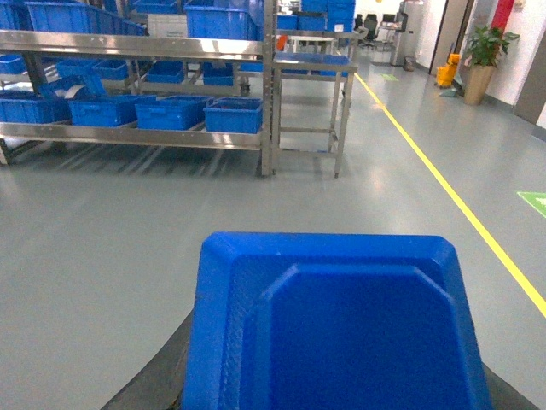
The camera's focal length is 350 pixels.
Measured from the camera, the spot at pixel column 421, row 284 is 6.1 centimetres away.
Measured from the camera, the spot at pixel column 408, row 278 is 6.1 centimetres away.
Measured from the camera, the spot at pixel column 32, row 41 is 198.1 centimetres away.
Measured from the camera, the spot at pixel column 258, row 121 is 233.7 centimetres away.
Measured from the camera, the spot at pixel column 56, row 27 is 197.0 centimetres away.
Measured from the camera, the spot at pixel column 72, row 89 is 258.0 centimetres away.
